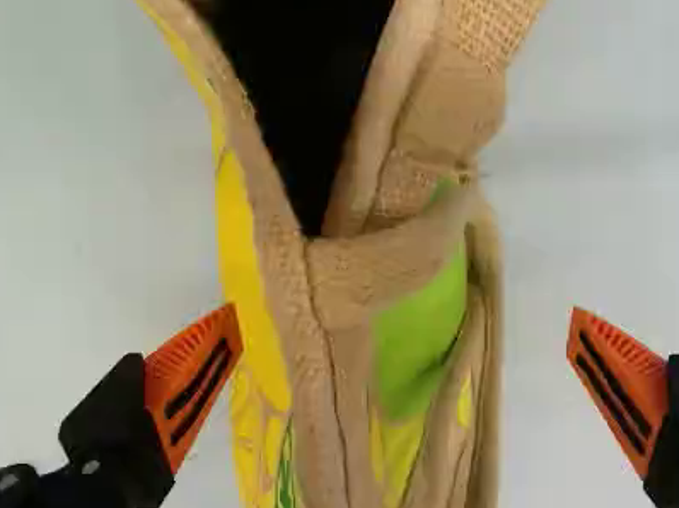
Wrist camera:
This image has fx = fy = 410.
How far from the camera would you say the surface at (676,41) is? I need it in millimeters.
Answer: Around 320 mm.
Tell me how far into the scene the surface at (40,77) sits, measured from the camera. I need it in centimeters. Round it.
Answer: Around 38 cm.
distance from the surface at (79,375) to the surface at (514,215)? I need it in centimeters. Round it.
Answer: Around 43 cm.
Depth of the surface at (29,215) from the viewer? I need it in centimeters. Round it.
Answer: Around 40 cm.
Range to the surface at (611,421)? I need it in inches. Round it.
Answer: Around 5 in.
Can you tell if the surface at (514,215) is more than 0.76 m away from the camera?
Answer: Nope.
